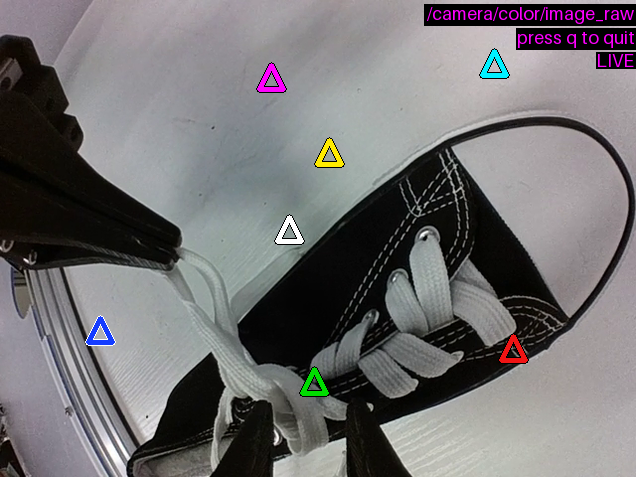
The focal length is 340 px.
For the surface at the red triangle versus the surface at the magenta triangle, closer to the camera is the surface at the red triangle.
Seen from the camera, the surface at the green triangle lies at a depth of 3.9 inches.
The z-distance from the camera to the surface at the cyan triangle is 5.1 inches.
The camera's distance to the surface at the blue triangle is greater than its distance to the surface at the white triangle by 3.1 inches.
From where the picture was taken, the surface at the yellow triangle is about 6.4 inches away.
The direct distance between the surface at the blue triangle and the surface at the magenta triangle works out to 9.5 inches.
